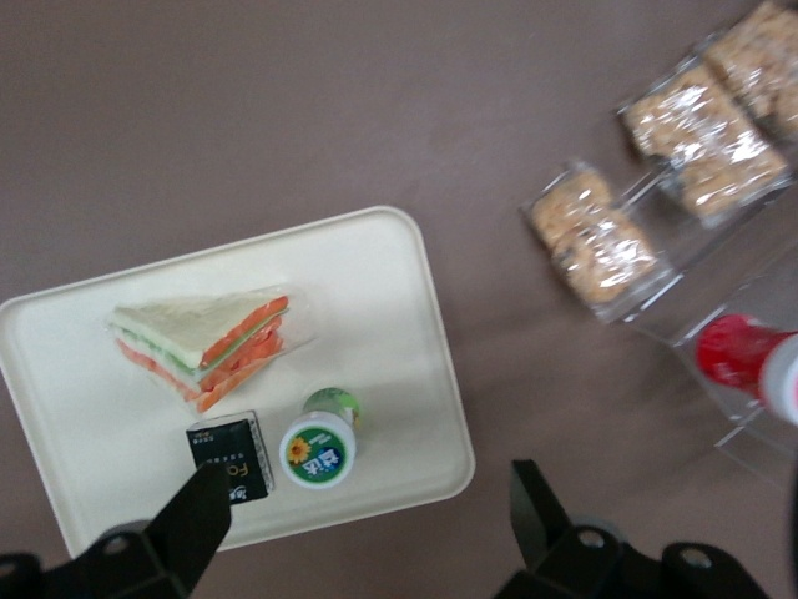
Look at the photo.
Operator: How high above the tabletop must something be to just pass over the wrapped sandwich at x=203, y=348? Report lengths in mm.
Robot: Roughly 107 millimeters.
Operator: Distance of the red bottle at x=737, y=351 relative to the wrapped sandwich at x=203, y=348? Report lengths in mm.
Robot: Roughly 349 millimeters.
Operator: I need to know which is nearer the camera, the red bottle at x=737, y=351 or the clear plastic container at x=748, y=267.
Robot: The red bottle.
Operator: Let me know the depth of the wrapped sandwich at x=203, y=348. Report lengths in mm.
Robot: Roughly 329 millimeters.
